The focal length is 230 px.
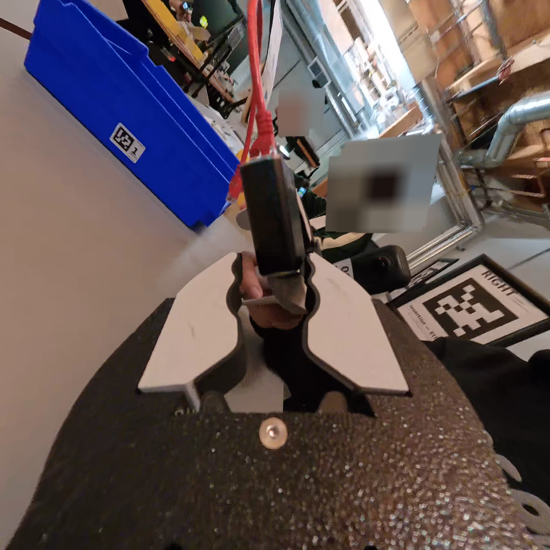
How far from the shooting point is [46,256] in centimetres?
18.1

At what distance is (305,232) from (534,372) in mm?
411

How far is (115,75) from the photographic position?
0.905ft

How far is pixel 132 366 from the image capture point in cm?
6.6

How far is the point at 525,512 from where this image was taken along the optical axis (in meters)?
0.214

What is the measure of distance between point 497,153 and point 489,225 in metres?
1.309

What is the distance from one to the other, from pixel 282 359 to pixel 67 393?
254 millimetres

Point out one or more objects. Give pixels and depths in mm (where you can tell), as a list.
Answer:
- white table (74, 297): 179 mm
- blue bin (119, 104): 292 mm
- small black switch (272, 214): 115 mm
- red ethernet cord (265, 128)

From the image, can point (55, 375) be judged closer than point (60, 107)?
Yes

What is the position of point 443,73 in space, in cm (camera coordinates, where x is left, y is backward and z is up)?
(-228.5, -313.8, 274.0)

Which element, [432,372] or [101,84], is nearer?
[432,372]

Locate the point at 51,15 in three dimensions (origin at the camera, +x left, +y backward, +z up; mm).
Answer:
(245, -253, 284)

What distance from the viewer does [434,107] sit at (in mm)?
2946

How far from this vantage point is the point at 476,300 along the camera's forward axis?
0.641 metres

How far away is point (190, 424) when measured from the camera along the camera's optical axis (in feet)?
0.165

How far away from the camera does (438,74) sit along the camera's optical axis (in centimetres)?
315.4

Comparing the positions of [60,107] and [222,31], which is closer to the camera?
[60,107]

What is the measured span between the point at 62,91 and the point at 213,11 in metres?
7.163
